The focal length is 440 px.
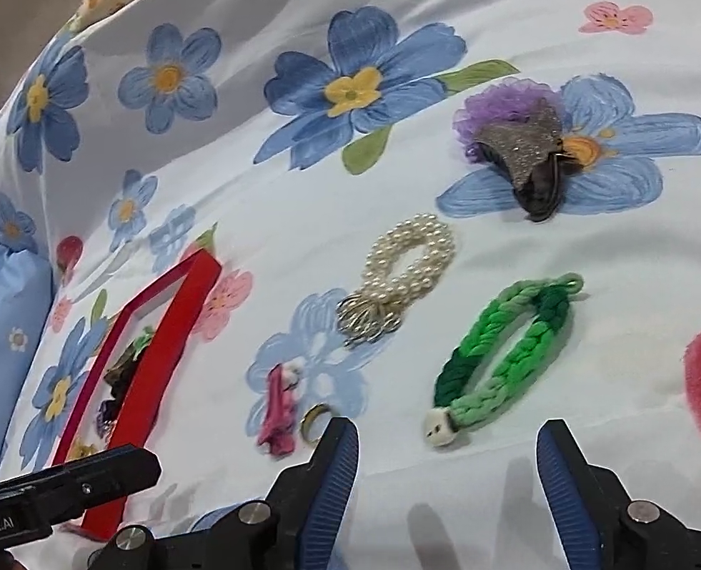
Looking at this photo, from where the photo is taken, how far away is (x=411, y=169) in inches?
13.36

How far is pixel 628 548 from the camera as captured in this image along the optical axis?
5.8 centimetres

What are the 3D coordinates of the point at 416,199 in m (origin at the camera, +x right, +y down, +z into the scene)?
(0.046, -0.061, 0.305)

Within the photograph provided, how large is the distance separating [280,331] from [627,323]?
0.215 metres

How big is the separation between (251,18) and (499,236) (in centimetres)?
51.2

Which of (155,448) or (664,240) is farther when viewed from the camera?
(155,448)

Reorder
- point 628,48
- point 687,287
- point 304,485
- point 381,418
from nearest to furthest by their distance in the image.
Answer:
point 304,485
point 687,287
point 381,418
point 628,48

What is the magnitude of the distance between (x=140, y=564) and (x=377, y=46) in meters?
0.578

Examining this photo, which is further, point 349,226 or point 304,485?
point 349,226

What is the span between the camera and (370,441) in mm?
195

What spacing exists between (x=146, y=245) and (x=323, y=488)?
0.630 metres

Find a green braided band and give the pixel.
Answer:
(506, 352)

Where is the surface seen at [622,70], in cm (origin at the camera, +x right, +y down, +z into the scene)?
(20.3, -17.7, 27.1)

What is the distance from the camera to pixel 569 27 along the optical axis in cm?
36.5

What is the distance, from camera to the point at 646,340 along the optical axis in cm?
14.3

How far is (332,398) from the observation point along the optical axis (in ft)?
0.751

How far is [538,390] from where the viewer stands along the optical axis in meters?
0.159

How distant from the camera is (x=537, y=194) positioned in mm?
224
